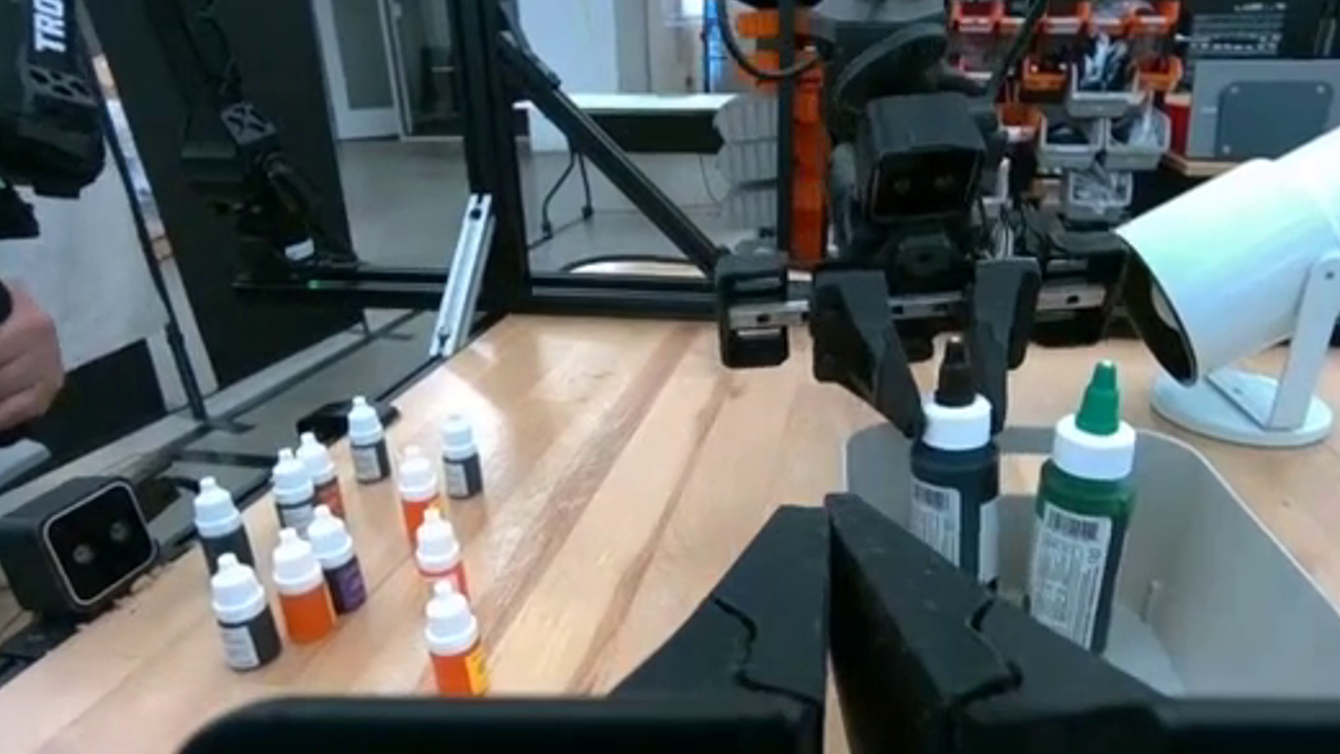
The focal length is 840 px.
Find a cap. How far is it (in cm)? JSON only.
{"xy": [448, 618], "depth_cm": 30.6}
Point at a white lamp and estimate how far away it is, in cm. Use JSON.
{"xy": [1261, 250], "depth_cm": 45.9}
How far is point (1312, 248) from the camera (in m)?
0.45
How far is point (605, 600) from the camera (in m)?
0.38
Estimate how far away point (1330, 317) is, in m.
0.46
